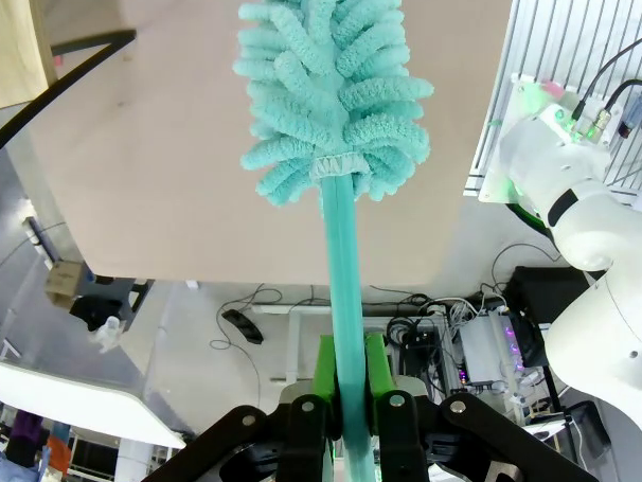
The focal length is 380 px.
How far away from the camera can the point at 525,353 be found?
5.602 ft

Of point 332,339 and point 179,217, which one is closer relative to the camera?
point 332,339

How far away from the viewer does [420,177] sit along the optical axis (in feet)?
1.554

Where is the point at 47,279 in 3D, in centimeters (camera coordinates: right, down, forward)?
(-161.4, 21.8, 185.6)

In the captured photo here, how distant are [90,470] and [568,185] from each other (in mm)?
7141

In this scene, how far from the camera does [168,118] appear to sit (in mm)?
413

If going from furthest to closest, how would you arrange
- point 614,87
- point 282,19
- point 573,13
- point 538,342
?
point 538,342, point 614,87, point 573,13, point 282,19

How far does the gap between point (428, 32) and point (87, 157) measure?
0.448 m

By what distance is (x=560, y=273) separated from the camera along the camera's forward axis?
1840 mm

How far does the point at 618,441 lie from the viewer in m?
2.389

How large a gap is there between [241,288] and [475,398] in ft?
6.731

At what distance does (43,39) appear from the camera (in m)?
0.199

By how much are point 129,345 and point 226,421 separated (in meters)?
2.959

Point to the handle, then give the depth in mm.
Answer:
(344,291), 114 mm

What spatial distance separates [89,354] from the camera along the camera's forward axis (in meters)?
2.589

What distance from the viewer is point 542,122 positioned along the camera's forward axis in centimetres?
51.1

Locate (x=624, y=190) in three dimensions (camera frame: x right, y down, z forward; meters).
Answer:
(0.644, -0.111, 0.632)

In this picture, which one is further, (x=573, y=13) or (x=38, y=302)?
(x=38, y=302)
